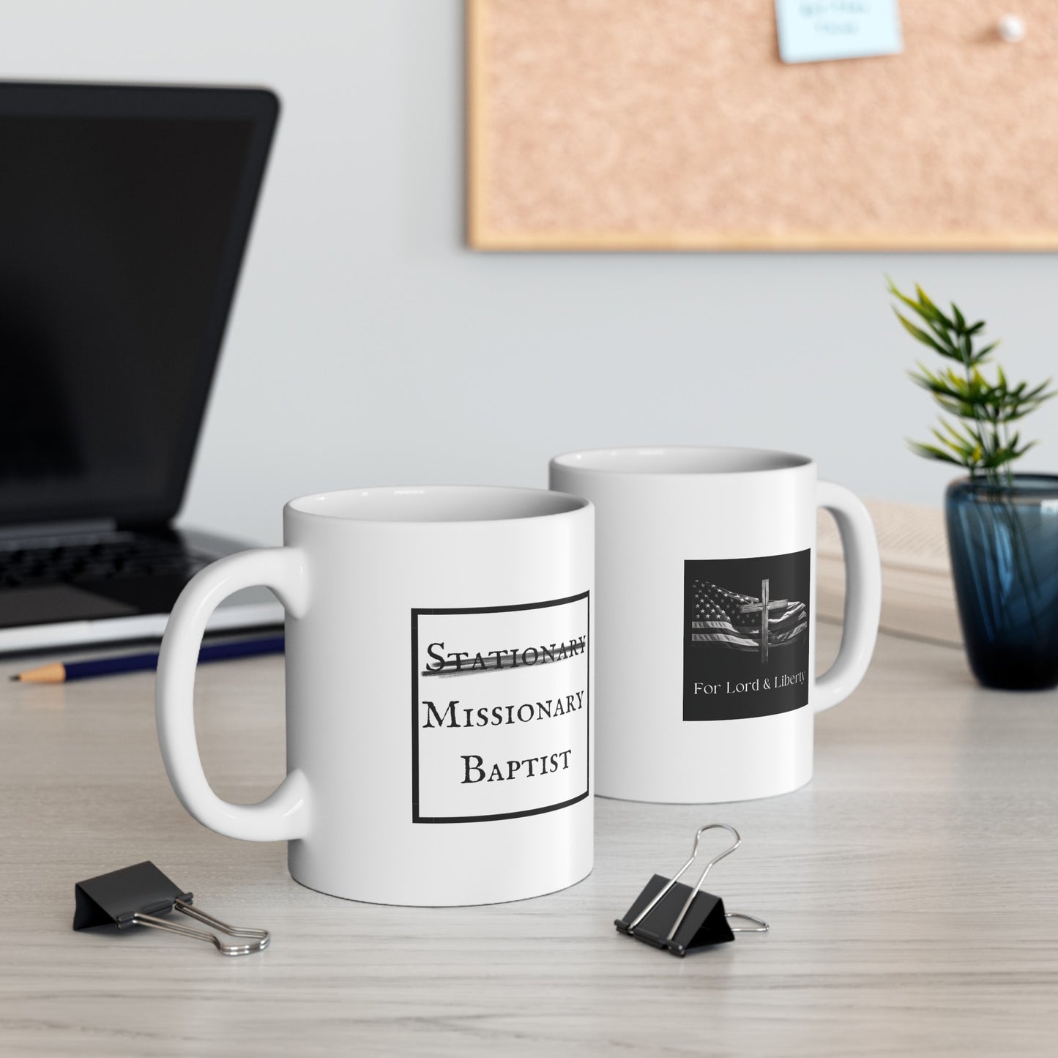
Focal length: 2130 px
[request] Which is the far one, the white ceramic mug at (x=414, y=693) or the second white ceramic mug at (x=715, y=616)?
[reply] the second white ceramic mug
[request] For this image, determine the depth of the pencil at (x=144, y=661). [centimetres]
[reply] ~76.6 cm
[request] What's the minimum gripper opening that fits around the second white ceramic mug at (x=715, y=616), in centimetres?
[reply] ~8.1 cm
